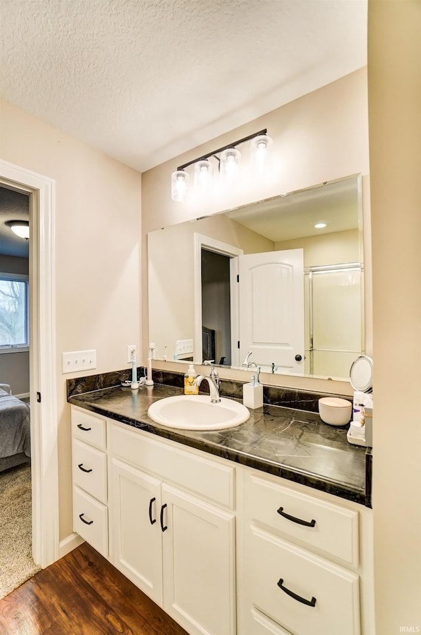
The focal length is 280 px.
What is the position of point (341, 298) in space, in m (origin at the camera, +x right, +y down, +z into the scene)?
(0.59, -0.09, 1.29)

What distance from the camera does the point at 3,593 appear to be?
1376mm

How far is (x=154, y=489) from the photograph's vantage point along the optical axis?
1210mm

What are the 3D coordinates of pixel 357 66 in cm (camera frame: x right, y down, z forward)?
(63, -107, 121)

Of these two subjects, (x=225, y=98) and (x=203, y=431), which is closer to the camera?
(x=203, y=431)

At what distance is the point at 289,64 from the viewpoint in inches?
47.6

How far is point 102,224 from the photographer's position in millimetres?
1850

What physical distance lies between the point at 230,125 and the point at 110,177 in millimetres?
852

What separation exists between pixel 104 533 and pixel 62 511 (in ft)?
1.13

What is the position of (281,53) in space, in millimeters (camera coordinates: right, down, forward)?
(290, -1082, 1163)

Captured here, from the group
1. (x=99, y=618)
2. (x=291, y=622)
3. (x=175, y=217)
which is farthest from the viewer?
(x=175, y=217)

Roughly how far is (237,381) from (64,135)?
1738mm

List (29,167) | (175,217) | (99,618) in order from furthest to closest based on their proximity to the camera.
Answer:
(175,217) > (29,167) > (99,618)

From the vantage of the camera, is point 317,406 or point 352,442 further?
point 317,406

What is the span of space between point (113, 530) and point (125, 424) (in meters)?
0.58

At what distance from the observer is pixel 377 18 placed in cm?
47

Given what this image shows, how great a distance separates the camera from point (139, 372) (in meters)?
2.04

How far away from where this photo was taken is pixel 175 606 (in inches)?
45.6

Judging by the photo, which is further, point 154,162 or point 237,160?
point 154,162

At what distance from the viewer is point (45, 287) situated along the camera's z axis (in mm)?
1549

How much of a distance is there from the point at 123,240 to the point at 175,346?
0.82 metres

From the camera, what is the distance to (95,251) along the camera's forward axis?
1.80m

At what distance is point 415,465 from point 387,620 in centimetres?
27
